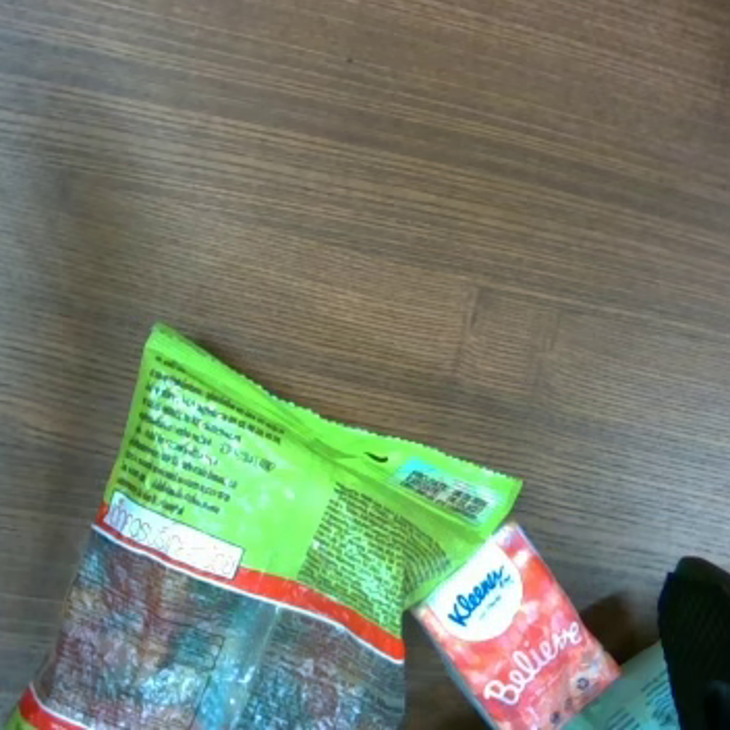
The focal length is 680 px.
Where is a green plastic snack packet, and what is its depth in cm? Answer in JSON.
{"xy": [283, 525], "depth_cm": 22.2}
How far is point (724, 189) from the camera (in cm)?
29.5
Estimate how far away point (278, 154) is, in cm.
26.5
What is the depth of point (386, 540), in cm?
22.4
